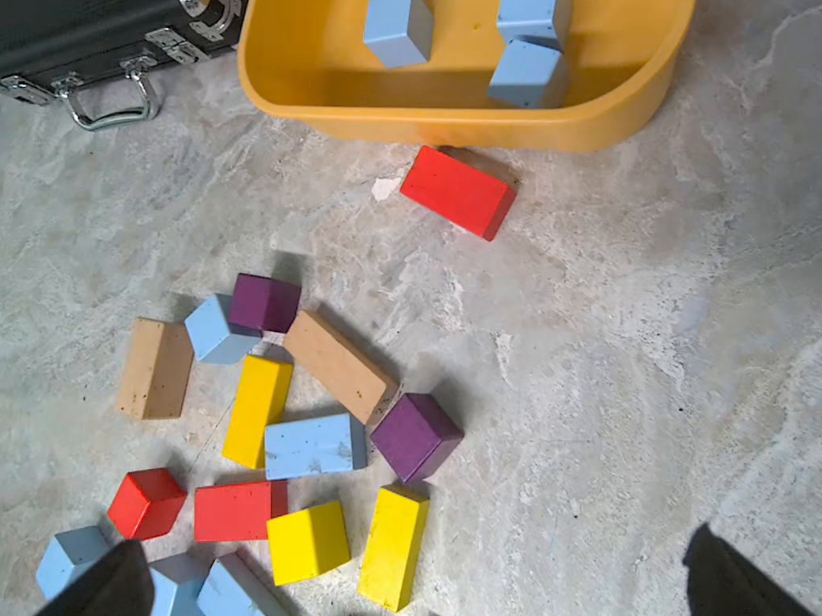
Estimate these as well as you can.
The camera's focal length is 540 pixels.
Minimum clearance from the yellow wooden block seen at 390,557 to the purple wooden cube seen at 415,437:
1.0 cm
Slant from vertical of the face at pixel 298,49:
13 deg
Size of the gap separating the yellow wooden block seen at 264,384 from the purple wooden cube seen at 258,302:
1.6 cm
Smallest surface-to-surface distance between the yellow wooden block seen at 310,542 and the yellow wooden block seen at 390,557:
1.4 cm
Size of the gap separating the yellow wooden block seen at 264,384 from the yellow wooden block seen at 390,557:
7.9 cm
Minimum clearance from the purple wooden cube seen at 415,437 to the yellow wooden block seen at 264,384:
8.2 cm
